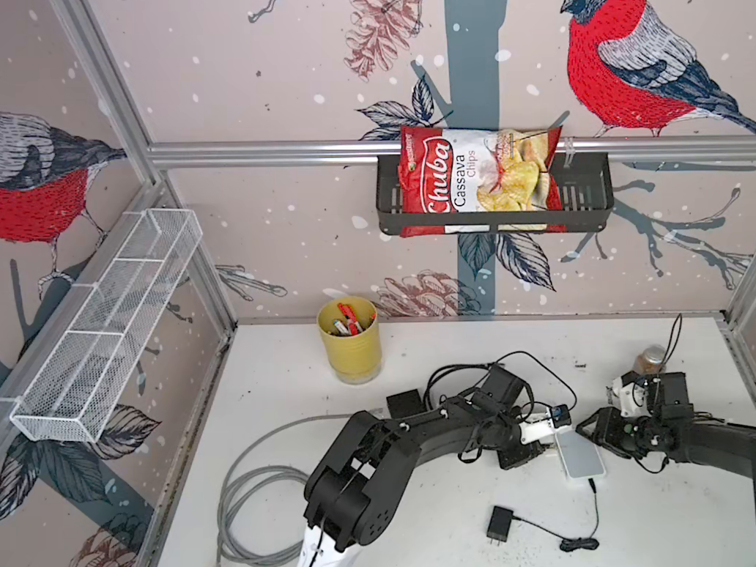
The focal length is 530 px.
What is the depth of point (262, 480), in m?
0.968
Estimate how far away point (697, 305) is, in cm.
125.2
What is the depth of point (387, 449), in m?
0.626
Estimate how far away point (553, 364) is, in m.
1.149
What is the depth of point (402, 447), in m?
0.594
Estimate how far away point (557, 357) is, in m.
1.159
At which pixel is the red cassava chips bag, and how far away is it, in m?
(440, 169), 0.888 m
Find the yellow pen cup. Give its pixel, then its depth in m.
(349, 326), 1.059 m
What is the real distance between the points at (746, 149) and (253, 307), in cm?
105.9
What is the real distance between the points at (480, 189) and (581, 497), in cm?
56.4
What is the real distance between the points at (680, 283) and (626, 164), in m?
0.348
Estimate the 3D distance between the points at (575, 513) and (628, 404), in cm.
21.3
